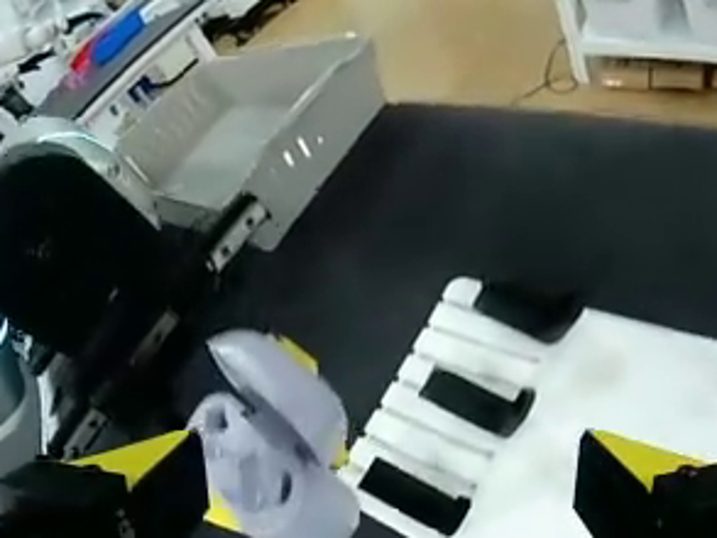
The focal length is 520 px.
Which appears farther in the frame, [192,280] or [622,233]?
[622,233]

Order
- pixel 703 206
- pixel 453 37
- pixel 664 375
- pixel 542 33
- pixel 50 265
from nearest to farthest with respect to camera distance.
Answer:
pixel 50 265, pixel 664 375, pixel 703 206, pixel 542 33, pixel 453 37

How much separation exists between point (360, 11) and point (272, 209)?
2880 millimetres

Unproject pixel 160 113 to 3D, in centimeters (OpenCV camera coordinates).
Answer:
(-27.9, -21.3, 66.3)

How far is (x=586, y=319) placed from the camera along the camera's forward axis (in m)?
0.274

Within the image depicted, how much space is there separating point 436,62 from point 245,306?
1962mm

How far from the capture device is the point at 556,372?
264mm

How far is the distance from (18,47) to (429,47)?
1726 millimetres

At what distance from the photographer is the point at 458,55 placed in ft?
6.765

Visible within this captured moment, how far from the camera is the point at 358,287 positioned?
38.5 cm

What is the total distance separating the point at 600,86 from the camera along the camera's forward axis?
5.059 ft

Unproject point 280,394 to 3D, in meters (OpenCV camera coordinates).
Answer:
(-0.018, 0.028, 0.112)

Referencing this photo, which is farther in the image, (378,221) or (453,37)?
(453,37)

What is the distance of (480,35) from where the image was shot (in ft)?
6.862

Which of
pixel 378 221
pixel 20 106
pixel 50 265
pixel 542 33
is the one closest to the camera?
pixel 50 265

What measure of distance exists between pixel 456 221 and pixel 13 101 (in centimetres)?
318.0

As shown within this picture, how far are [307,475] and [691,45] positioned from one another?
1676 millimetres

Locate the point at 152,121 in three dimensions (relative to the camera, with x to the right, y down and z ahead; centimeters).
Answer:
(-28.7, -20.1, 65.7)

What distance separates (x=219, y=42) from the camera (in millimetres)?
3776

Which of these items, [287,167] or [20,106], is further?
[20,106]

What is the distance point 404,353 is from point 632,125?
0.250 m

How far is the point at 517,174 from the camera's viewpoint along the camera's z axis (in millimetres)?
381

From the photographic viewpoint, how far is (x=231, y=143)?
0.646 m
